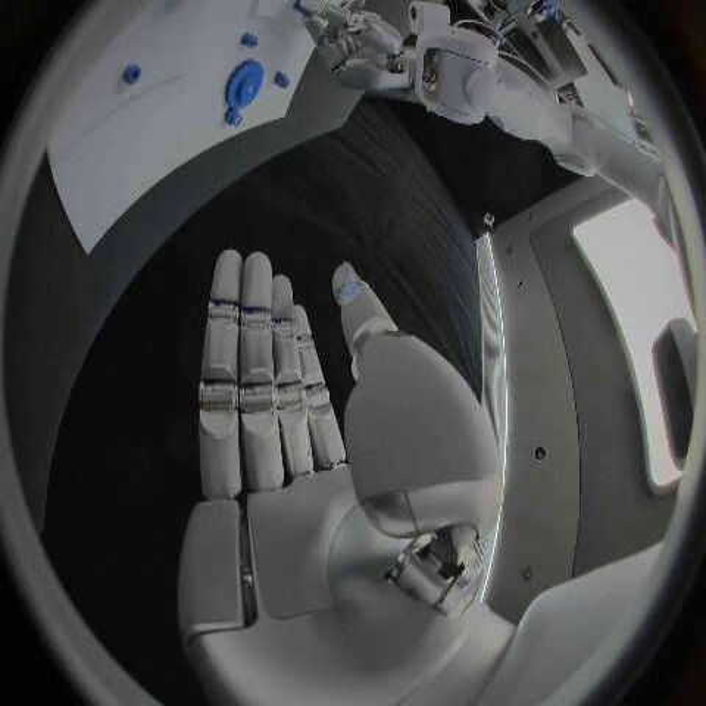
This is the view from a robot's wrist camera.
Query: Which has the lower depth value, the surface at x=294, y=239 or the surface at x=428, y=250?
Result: surface at x=294, y=239
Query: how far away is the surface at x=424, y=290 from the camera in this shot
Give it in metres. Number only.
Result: 1.11
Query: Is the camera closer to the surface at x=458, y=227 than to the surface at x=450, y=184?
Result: Yes
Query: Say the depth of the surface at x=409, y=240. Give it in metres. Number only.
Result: 1.15
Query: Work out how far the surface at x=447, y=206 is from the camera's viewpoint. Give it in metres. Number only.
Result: 1.97
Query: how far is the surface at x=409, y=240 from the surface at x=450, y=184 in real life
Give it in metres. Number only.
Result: 2.17
